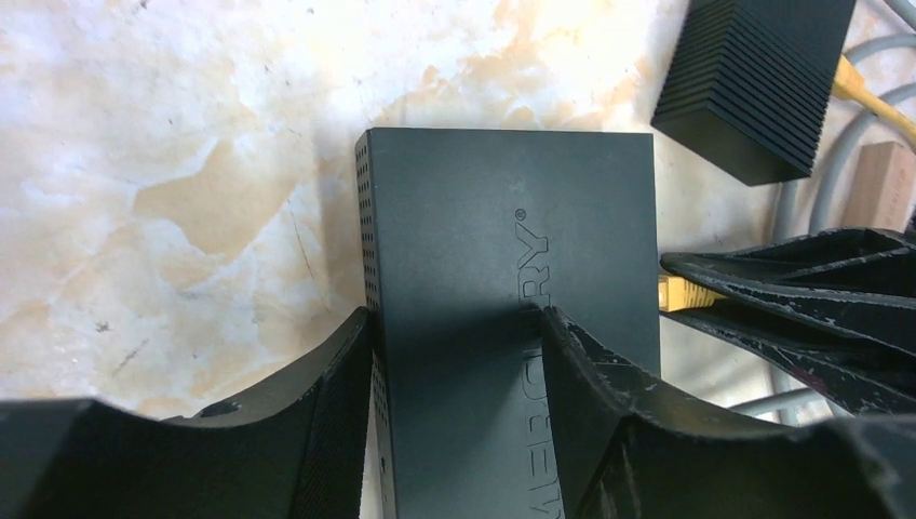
1. Is the gap between the fingertips and the wooden block located at x=886, y=172 smaller than 60 centimetres? True or false?
true
